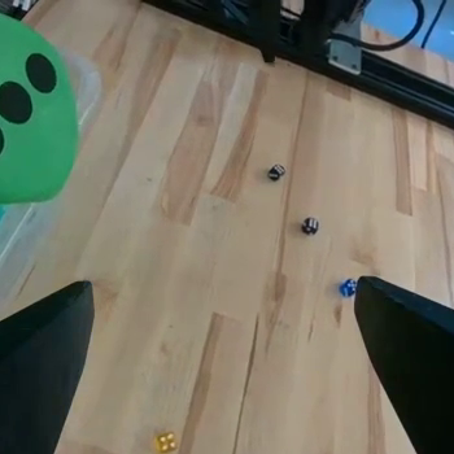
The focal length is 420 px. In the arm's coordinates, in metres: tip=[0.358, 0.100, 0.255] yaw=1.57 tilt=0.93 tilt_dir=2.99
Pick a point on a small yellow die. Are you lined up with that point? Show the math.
Small yellow die: at (166, 445)
Going straight down, the gripper lands at: (138, 430)
Error right in the picture ≈ 0.022 m
Error up in the picture ≈ -0.010 m
Picture right, in the arm's axes = (cos(yaw), sin(yaw)) = (cos(1.57), sin(1.57)) = (0.001, 1.000)
Picture up, in the arm's axes = (-sin(yaw), cos(yaw)) = (-1.000, 0.001)
Move = error right × picture right + error up × picture up = 0.022 × (0.001, 1.000) + (-0.010) × (-1.000, 0.001) = (0.010, 0.022) m
Target = tip + move = (0.358, 0.100) + (0.010, 0.022) = (0.368, 0.122) m
Length of the move = √(0.010² + 0.022²) = 0.024 m
Lined up (within 0.02 m)? 0.024 ≥ 0.02, so no
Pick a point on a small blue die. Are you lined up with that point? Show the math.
Small blue die: at (345, 289)
Going straight down, the gripper lands at: (138, 430)
Error right in the picture ≈ 0.206 m
Error up in the picture ≈ 0.141 m
Picture right, in the arm's axes = (cos(yaw), sin(yaw)) = (cos(1.57), sin(1.57)) = (0.001, 1.000)
Picture up, in the arm's axes = (-sin(yaw), cos(yaw)) = (-1.000, 0.001)
Move = error right × picture right + error up × picture up = 0.206 × (0.001, 1.000) + 0.141 × (-1.000, 0.001) = (-0.141, 0.206) m
Target = tip + move = (0.358, 0.100) + (-0.141, 0.206) = (0.217, 0.306) m
Length of the move = √((-0.141)² + 0.206²) = 0.250 m
Lined up (within 0.02 m)? 0.250 ≥ 0.02, so no
